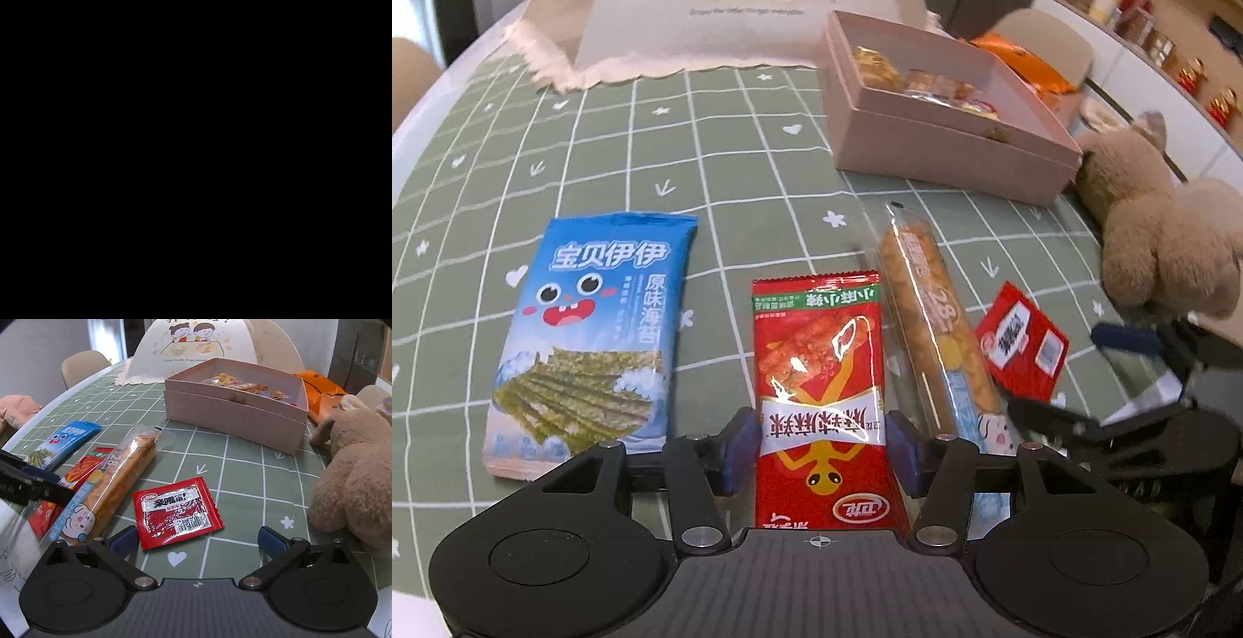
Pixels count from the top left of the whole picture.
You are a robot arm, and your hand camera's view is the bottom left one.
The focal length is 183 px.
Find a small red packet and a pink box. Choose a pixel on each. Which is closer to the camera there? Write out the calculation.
Small red packet: pixel (176, 513), depth ~ 15.5 cm
Pink box: pixel (232, 417), depth ~ 21.9 cm
Compare the depths: 15.5 < 21.9
Closer to the camera: small red packet
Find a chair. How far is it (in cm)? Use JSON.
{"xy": [81, 365], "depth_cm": 76.5}
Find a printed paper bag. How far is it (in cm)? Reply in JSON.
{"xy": [196, 343], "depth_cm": 35.5}
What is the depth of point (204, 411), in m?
0.23
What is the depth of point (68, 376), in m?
0.71
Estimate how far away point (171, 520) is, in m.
0.15
